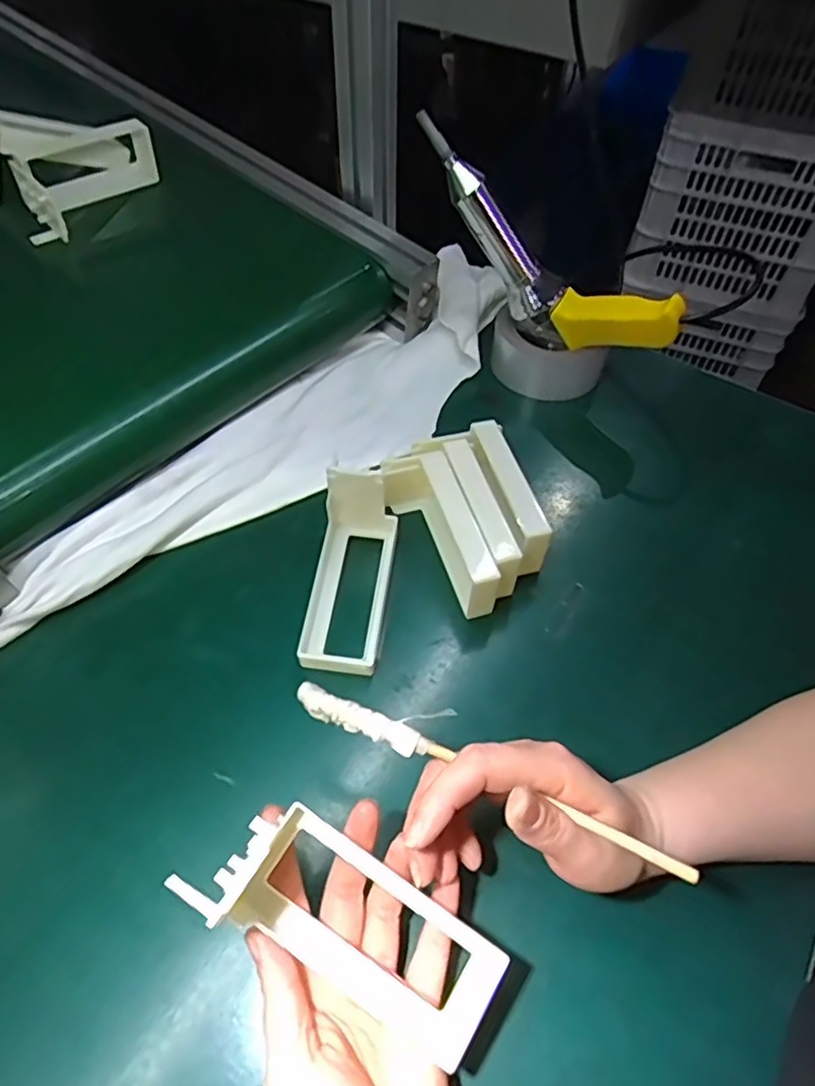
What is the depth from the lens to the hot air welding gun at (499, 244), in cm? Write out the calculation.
Edges: (415, 115), (685, 312)
Physical size across the line of sight ≈ 28.2 cm
Size in pixels = √((685 - 415)² + (312 - 115)²) = 334 px
Focal length ≈ 640 px
Distance = focal length · physical size / size in pixels = 640 · 28.2 / 334 = 54.0 cm
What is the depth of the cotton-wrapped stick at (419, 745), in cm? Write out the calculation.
Edges: (297, 692), (695, 869)
Physical size across the line of sight ≈ 20.7 cm
Size in pixels = √((695 - 297)² + (869 - 692)²) = 436 px
Distance = focal length · physical size / size in pixels = 640 · 20.7 / 436 = 30.4 cm
